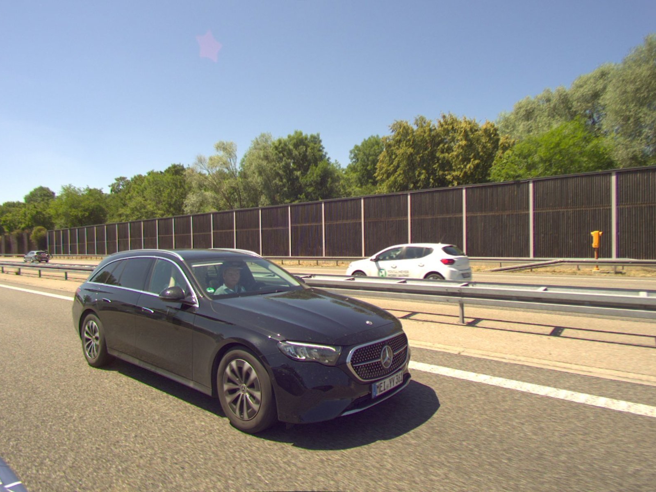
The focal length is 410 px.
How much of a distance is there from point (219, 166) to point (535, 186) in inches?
1607

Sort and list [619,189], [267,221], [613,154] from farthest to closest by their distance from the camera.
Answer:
[267,221] > [613,154] > [619,189]

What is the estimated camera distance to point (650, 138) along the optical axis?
33312mm

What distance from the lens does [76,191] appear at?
74157mm

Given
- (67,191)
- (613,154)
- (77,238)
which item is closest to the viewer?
(613,154)

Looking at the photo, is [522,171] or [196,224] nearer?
[522,171]

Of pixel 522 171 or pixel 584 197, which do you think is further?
pixel 522 171

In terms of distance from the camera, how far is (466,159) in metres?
29.6

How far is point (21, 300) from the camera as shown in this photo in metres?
11.7

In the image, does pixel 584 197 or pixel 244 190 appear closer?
pixel 584 197

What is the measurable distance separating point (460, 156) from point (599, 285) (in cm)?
2419

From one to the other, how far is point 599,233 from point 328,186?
34.3 metres

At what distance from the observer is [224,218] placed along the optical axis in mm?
43416

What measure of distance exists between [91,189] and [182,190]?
70.9 feet

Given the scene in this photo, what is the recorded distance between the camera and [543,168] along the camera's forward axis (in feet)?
83.6

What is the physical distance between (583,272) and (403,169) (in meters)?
21.6

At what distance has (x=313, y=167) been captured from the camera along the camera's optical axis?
53245mm

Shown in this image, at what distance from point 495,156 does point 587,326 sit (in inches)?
999

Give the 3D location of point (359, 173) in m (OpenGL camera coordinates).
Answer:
(4.63, 10.77, -62.49)

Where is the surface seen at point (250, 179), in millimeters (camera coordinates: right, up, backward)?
(-11503, 9564, -59819)

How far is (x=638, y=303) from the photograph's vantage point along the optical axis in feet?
19.6

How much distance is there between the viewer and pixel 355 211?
1297 inches

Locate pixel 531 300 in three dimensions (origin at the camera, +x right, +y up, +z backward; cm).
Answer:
(323, -84, -673)
